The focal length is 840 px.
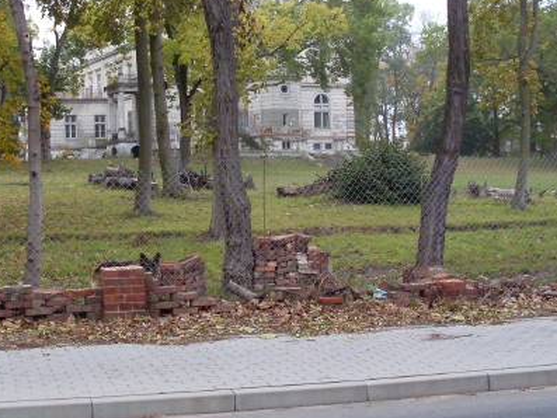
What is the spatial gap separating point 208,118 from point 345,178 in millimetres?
12917

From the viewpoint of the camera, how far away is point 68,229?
48.2 feet

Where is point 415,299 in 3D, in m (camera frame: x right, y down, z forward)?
(1.70, 1.12, 10.59)

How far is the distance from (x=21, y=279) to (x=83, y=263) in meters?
2.31

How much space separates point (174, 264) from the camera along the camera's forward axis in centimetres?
1008

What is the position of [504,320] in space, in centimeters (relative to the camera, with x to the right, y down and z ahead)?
(266, 131, 1011)

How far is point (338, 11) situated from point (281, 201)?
17583 millimetres

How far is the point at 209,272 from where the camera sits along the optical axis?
13.1m

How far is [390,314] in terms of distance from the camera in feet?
33.0

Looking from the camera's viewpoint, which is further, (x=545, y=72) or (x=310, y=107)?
(x=310, y=107)

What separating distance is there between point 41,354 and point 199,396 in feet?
6.91

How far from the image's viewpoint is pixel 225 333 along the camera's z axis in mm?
9170

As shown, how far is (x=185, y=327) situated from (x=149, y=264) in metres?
1.45

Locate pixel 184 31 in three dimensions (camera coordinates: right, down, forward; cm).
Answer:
(-329, -622, 2911)

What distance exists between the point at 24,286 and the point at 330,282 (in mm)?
3763

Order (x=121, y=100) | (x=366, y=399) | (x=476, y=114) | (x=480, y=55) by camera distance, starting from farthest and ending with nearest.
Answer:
(x=121, y=100) > (x=476, y=114) > (x=480, y=55) > (x=366, y=399)

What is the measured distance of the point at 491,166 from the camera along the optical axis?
1503 cm

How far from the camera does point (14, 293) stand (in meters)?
9.19

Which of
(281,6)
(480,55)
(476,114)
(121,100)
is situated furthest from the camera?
(121,100)

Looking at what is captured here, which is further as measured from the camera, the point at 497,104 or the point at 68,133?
the point at 68,133

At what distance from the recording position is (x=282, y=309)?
10102mm

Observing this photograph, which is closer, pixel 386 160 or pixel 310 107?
pixel 386 160

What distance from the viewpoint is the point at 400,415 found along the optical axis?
6.93 meters
